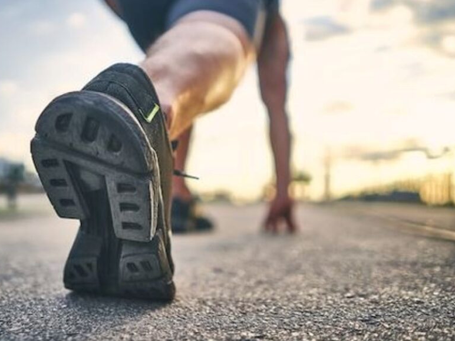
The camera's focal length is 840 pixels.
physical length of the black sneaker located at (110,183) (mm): 270
